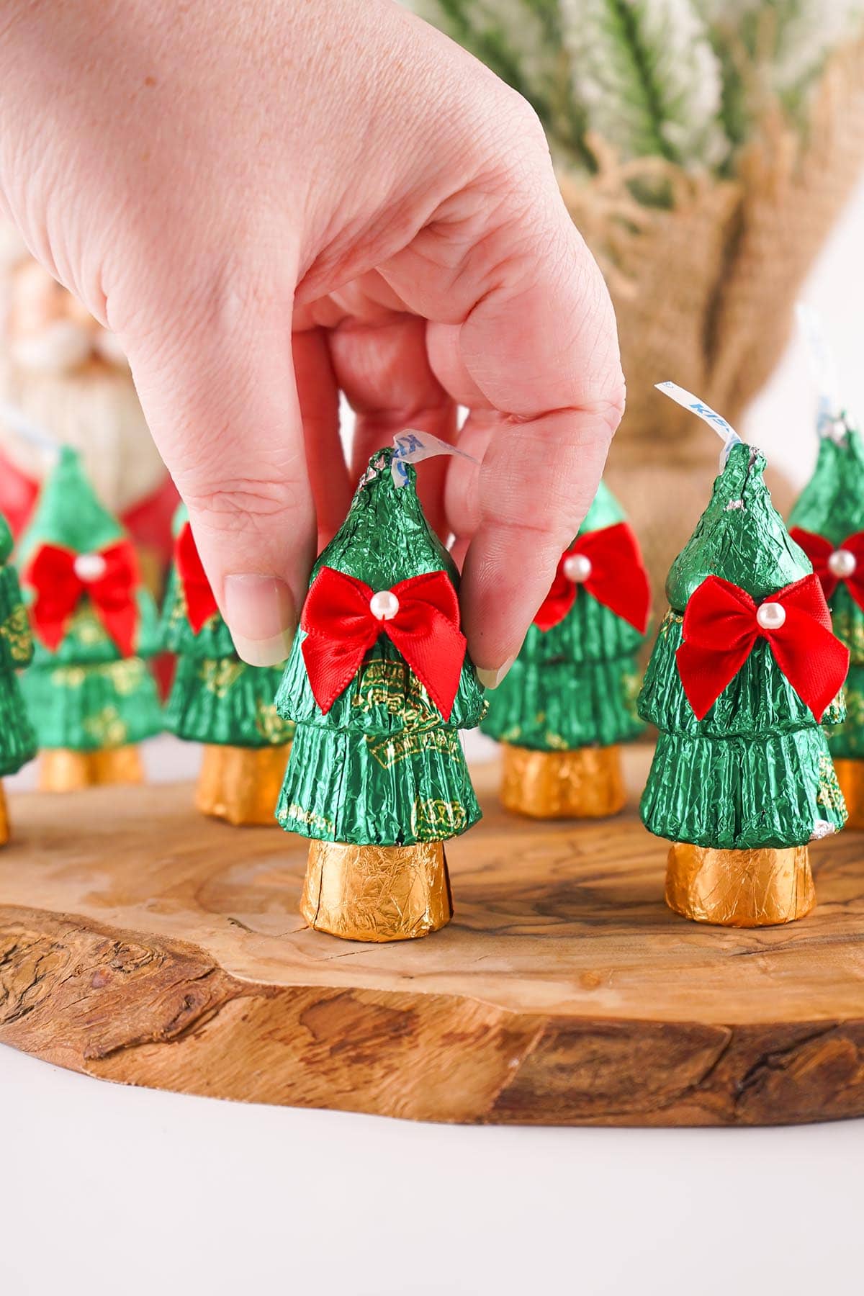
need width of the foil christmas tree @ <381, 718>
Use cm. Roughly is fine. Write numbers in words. three centimetres
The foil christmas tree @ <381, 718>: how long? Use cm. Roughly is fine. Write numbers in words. seven centimetres
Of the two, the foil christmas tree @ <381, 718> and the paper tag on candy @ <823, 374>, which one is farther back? the paper tag on candy
